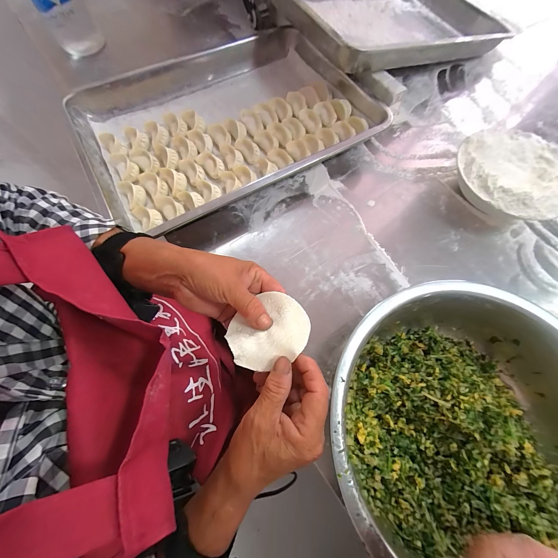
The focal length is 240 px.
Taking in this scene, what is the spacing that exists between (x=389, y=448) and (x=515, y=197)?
375 millimetres

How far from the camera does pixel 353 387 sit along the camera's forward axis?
0.28 metres

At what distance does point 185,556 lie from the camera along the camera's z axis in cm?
18.7

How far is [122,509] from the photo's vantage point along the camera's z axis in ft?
0.43

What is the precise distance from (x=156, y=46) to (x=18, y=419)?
0.75m

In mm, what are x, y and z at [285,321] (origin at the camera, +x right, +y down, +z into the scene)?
(6, 40, 223)

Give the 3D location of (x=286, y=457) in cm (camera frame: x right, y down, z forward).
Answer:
(0.5, 13.0, 17.4)

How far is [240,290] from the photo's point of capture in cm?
22.2

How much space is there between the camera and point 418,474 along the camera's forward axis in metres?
0.26

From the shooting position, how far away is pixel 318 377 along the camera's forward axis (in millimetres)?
198

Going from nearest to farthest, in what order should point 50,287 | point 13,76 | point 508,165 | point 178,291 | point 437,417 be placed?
point 50,287 → point 178,291 → point 437,417 → point 508,165 → point 13,76

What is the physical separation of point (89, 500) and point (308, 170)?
1.500ft

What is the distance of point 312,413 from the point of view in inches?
7.25

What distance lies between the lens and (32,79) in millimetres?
1505

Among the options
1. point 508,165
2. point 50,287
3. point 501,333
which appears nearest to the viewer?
point 50,287

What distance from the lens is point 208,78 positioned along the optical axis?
49.1 cm

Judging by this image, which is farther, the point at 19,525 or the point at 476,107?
the point at 476,107

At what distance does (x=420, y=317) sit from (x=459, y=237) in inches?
7.06

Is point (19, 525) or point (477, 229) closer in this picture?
point (19, 525)

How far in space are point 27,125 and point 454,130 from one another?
8.670 ft

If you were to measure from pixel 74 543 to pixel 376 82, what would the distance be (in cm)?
65.4

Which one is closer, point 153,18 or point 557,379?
point 557,379

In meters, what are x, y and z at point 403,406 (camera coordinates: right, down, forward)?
(0.143, 0.147, 0.274)
